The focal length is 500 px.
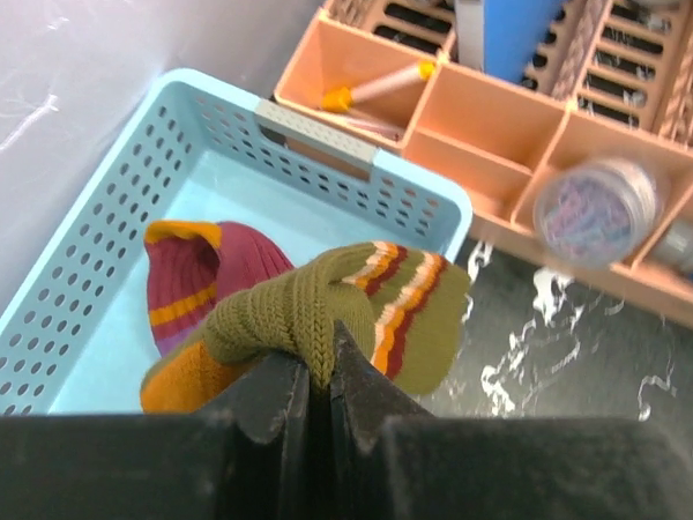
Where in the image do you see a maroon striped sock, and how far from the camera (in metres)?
[195,265], 0.330 metres

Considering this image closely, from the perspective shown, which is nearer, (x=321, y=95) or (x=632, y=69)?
(x=321, y=95)

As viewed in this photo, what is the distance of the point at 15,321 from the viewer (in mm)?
273

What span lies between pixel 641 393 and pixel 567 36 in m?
0.273

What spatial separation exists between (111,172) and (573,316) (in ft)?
1.046

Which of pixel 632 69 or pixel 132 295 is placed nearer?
pixel 132 295

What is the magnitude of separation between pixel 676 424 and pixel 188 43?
40.1 cm

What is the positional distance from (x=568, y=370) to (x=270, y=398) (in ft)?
1.013

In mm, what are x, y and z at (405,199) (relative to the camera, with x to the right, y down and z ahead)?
(36, -37, 309)

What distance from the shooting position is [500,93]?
0.984 ft

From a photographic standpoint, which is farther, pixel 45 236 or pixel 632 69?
pixel 632 69

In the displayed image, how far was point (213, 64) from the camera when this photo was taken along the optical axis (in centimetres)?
34.6

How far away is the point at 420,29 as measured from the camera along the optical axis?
1.333 ft

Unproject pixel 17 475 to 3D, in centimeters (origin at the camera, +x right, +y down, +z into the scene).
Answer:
(-2.1, 1.4, 3.0)

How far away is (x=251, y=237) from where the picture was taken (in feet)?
1.069

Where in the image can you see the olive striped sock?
(345, 311)

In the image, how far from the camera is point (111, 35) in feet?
0.835

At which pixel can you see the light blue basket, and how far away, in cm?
(372, 191), 32.0 cm

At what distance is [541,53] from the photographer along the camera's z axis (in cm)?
39.6

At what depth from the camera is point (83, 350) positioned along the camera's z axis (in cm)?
34.2
